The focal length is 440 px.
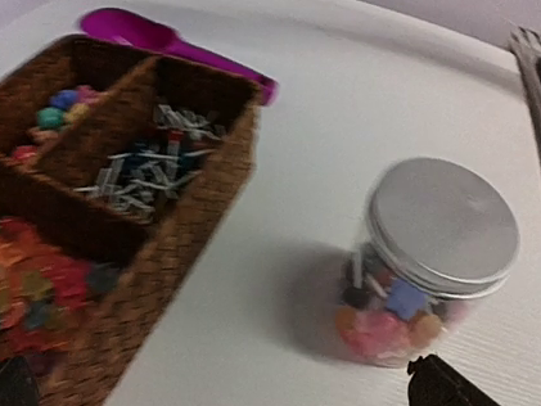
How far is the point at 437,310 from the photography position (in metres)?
0.204

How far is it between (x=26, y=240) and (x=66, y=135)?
0.077m

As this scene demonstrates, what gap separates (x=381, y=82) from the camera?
48.7cm

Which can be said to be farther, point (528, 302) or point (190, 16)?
point (190, 16)

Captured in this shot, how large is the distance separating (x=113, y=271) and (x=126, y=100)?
0.128m

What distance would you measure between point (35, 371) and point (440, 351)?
0.252m

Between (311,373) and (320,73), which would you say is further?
(320,73)

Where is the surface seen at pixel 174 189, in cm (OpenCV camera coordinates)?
(-6.9, -0.9, 30.8)

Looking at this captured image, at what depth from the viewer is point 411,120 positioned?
0.442m

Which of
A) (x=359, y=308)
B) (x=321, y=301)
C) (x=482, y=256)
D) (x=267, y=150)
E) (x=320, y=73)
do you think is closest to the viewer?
(x=482, y=256)

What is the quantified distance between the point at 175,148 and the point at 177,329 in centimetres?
13.8

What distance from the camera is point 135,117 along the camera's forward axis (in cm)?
32.1

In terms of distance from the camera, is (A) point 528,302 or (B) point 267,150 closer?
(A) point 528,302

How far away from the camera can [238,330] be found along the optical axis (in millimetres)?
264

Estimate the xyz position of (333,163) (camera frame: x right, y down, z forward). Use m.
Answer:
(0.055, -0.034, 0.379)

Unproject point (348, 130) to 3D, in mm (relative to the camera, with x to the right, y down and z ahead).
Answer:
(76, -69, 414)

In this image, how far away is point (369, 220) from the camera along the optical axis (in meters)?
0.210

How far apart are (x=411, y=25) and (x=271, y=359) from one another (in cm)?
57.6

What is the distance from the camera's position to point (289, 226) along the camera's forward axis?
32.6 cm

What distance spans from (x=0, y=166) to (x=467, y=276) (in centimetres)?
26.7

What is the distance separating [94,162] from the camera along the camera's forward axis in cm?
28.9

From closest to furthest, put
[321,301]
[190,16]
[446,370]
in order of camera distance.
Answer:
1. [446,370]
2. [321,301]
3. [190,16]

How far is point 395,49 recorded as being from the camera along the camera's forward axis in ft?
1.831
